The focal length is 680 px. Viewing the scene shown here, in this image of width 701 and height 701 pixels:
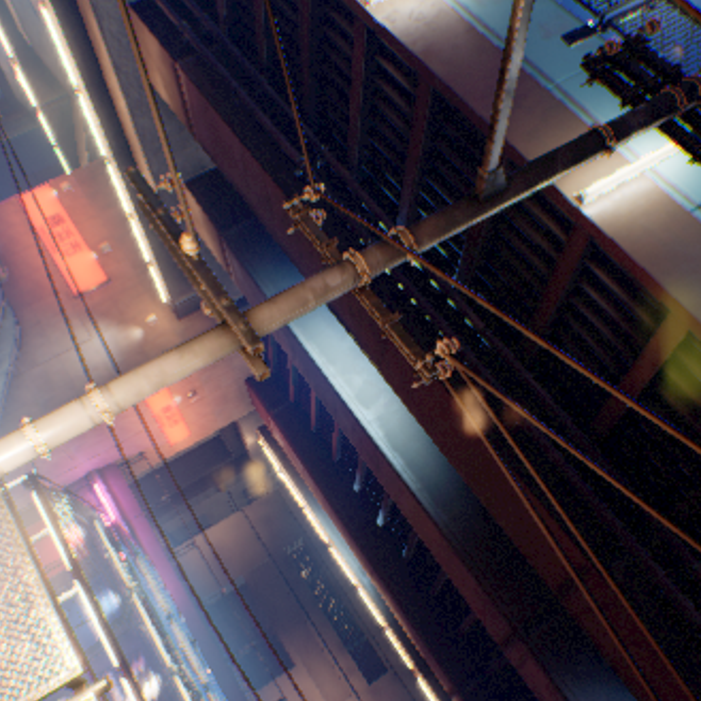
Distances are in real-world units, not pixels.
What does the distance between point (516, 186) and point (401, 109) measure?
301 inches

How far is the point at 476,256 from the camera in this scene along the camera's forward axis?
38.1 ft

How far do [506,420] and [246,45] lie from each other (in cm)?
1088

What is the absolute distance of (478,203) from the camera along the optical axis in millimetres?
5020

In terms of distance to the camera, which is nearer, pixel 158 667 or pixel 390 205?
pixel 390 205

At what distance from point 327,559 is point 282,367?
22339 mm

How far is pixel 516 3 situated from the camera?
12.9ft

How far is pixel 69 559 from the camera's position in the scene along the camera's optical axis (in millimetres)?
13661

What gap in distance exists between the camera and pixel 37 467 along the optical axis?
83.1ft

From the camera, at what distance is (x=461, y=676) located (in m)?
23.9

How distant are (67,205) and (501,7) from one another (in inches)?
1025

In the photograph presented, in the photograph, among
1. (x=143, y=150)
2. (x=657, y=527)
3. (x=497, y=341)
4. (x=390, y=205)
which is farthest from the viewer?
(x=143, y=150)

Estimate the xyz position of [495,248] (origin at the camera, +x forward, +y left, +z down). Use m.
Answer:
(11.46, -2.36, -1.58)

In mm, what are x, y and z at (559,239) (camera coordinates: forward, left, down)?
(10094, -2986, -1507)

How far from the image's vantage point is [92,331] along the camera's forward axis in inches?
1125

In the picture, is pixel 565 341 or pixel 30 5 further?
pixel 30 5

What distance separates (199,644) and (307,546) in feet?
77.0

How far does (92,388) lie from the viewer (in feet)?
14.0

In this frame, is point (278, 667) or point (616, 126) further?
point (278, 667)

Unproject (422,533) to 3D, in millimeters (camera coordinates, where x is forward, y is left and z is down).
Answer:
(17331, -1898, 4855)

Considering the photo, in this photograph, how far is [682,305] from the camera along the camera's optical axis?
27.2 ft

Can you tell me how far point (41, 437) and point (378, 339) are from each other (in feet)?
31.8

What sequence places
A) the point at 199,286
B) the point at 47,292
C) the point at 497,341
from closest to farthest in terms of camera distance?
the point at 199,286 < the point at 497,341 < the point at 47,292
